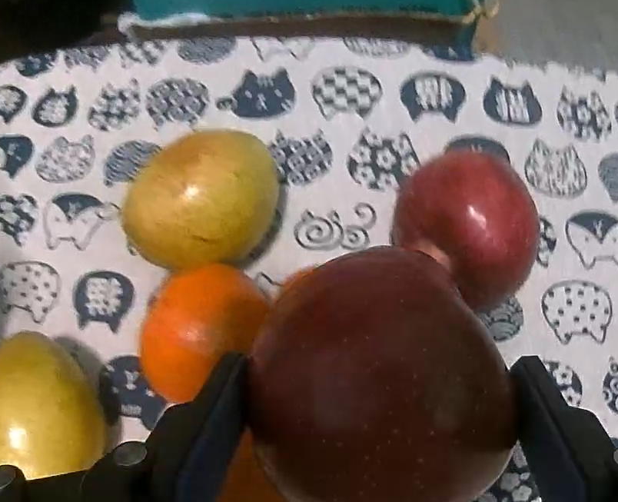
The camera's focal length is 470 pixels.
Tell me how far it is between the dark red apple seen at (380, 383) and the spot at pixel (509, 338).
16.2 centimeters
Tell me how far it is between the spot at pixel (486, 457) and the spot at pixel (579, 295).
17.9 centimeters
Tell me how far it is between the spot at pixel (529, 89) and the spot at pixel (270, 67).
16.7 centimeters
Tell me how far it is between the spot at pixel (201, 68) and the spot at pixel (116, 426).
21.9 centimeters
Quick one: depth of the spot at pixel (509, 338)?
22.2 centimeters
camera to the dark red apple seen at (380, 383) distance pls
8.8 centimeters
